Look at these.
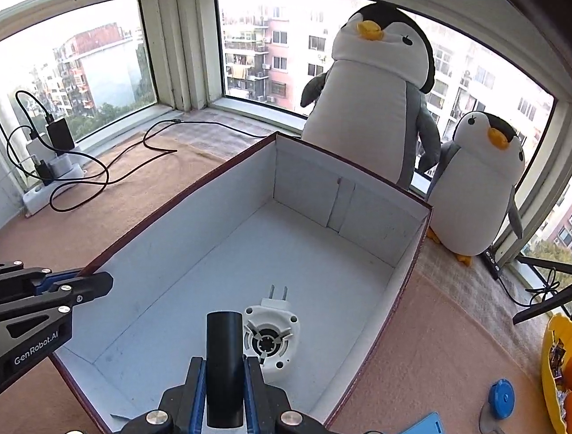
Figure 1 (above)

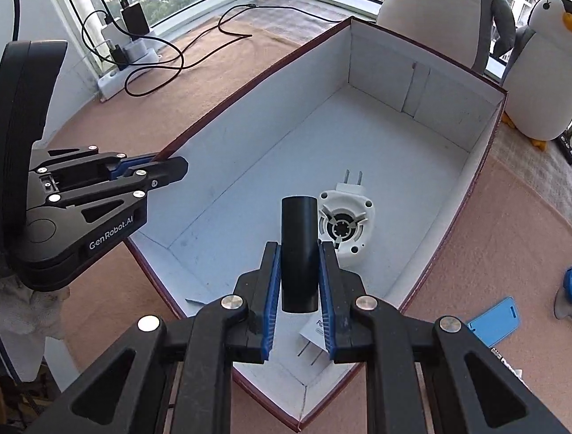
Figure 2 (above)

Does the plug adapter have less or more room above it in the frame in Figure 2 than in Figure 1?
less
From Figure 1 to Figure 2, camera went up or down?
down
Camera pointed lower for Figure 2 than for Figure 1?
yes
